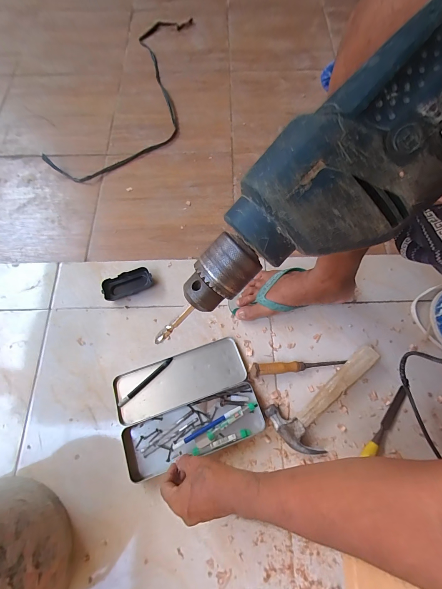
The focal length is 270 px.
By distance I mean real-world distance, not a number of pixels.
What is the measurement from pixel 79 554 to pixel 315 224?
0.640 metres

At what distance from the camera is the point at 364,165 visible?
0.124 metres

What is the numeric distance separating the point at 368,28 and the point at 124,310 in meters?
0.582

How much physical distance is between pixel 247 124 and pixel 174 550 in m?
1.090

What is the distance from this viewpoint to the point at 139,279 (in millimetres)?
631

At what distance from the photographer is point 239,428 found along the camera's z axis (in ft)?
1.730

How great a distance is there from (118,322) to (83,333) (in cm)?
7.7

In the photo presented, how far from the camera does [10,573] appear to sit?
0.333 m

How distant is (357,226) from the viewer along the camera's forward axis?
135 millimetres

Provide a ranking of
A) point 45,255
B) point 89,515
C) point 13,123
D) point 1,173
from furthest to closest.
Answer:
point 13,123, point 1,173, point 45,255, point 89,515

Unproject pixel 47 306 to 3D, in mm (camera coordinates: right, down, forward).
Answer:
(-414, 29, 647)

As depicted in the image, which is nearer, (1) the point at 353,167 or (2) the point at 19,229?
(1) the point at 353,167

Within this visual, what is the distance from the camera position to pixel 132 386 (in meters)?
0.551

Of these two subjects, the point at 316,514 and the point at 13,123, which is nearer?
the point at 316,514

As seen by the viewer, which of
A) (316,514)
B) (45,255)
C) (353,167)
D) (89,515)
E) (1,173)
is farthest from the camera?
(1,173)

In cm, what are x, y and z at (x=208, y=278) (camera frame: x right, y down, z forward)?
(-0.7, -0.9, 15.6)

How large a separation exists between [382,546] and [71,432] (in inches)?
20.48

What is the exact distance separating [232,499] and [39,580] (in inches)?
11.61

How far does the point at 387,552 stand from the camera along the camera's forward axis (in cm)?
23.5

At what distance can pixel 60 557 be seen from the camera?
426 mm

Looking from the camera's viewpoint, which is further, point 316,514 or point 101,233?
point 101,233

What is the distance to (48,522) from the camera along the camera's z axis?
43.4cm

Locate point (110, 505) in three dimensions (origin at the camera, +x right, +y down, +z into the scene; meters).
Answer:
(-0.197, 0.375, 0.483)
